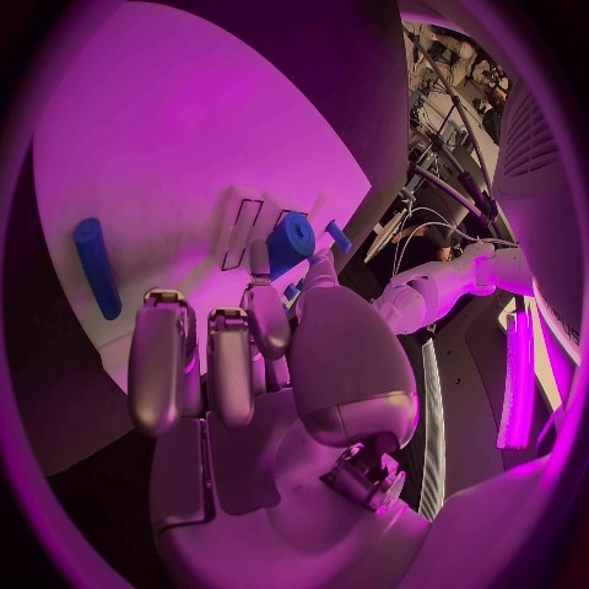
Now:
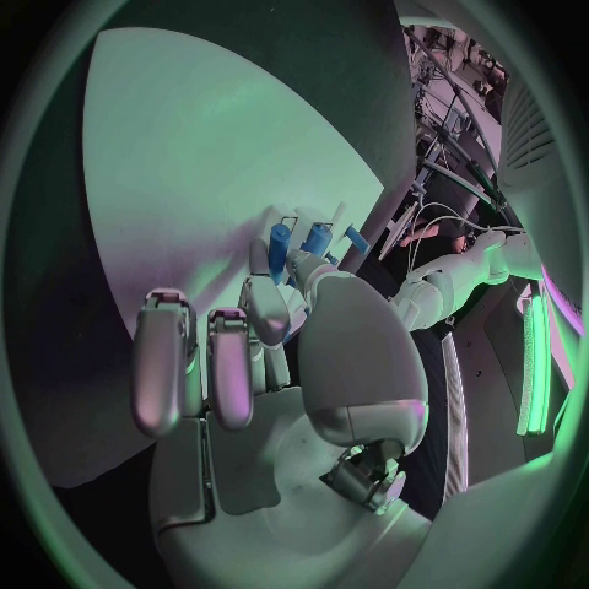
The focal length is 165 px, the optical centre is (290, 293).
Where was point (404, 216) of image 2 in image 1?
[392, 221]
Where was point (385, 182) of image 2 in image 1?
[373, 180]
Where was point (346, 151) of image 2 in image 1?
[328, 136]
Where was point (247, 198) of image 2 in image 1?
[202, 175]
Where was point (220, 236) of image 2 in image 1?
[171, 217]
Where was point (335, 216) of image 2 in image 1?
[314, 208]
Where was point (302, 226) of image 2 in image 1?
[269, 212]
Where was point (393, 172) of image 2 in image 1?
[382, 171]
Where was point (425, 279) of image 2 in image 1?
[409, 284]
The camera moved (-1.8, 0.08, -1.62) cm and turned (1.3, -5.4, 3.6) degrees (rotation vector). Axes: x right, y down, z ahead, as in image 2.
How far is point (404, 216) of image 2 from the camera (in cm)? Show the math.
Same point in image 1: (392, 221)
Lens distortion: too large to triangulate
Depth ≈ 131.7 cm
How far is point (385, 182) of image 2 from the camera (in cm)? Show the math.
Same point in image 1: (373, 180)
Lens distortion: too large to triangulate
Depth ≈ 27.1 cm
